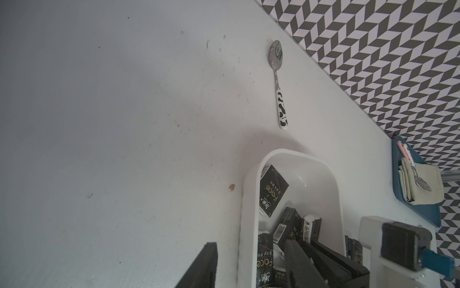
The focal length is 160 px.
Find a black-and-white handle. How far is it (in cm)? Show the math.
Location: (280, 103)
Opposite edges: (279, 88), (284, 130)
Apparent size = sqrt((284 - 279)**2 + (130 - 88)**2) = 42 px
Physical size ~ 8.9 cm
Distance = focal length * physical size / apparent size = 160 * 8.9 / 42 = 33.9 cm
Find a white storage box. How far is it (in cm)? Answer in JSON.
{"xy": [312, 192], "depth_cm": 31.2}
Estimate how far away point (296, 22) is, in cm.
40.2
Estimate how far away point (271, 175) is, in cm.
27.1
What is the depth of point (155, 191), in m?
0.209
